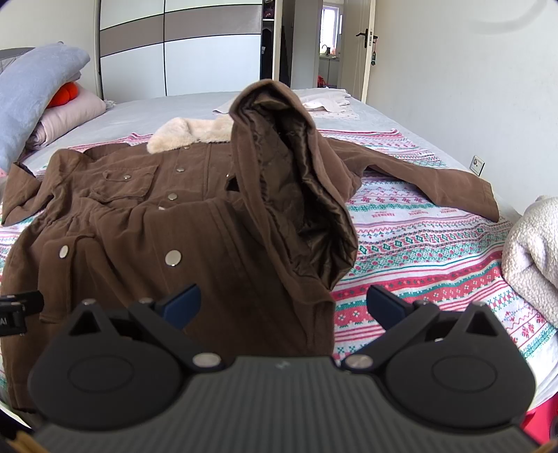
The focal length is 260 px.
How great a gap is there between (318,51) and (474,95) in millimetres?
3037

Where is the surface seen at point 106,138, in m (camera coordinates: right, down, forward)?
(-0.610, -0.306, 0.713)

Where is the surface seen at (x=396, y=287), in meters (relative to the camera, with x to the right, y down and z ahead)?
(0.123, 0.065, 0.256)

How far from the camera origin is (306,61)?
3311 mm

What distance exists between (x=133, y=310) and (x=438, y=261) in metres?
0.34

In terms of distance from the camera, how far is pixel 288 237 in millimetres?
178

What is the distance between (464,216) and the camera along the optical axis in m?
0.37

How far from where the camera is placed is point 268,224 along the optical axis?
0.16m

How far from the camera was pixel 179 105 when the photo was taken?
1068 millimetres

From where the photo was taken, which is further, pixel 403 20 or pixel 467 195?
pixel 403 20

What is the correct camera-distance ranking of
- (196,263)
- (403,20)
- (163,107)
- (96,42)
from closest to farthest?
(196,263) < (163,107) < (403,20) < (96,42)

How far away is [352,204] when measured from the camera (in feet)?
1.29

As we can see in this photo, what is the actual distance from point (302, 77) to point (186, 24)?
223.9 cm

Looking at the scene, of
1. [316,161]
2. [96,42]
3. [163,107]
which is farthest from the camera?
[96,42]

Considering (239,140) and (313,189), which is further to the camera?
(313,189)

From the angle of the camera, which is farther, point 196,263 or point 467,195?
point 467,195

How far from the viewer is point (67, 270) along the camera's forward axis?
0.19 m

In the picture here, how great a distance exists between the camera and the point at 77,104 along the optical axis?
89.3 centimetres

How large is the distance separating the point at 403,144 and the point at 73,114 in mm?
1410

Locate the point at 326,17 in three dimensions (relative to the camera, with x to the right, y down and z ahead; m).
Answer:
(0.744, -3.465, 3.221)

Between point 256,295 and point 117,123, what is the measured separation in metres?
1.09

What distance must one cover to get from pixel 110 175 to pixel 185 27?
6.612 ft

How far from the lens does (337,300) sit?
9.74 inches
